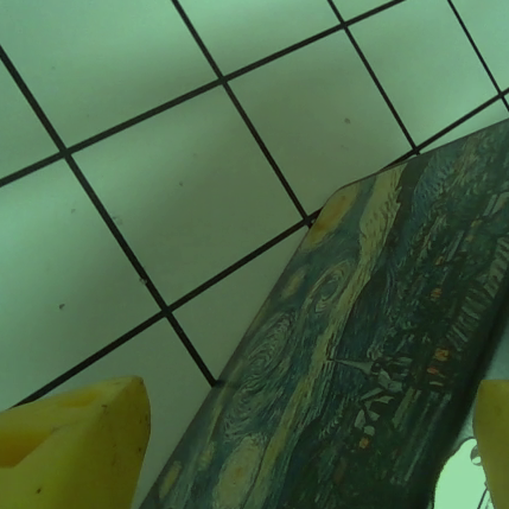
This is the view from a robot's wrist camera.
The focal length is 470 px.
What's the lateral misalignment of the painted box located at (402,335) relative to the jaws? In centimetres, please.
My estimate is 3 cm to the right.
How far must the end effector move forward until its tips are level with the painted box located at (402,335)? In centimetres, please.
4 cm in the pointing direction.
